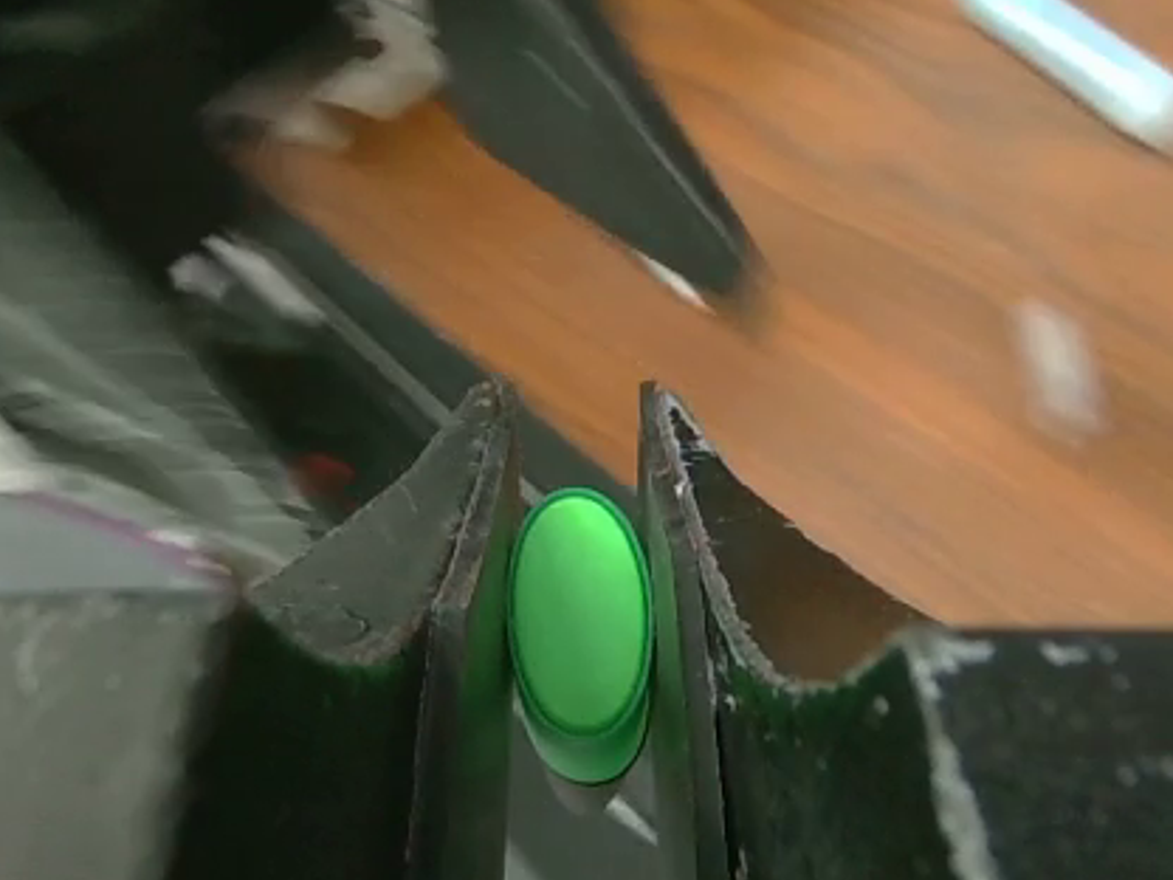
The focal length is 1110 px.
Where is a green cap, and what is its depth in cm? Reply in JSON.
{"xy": [579, 596], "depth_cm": 11.4}
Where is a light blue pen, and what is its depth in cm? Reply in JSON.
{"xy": [1137, 97], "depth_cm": 36.0}
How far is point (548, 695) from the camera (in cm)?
11.0
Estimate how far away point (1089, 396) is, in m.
0.36
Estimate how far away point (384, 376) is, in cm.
52.5
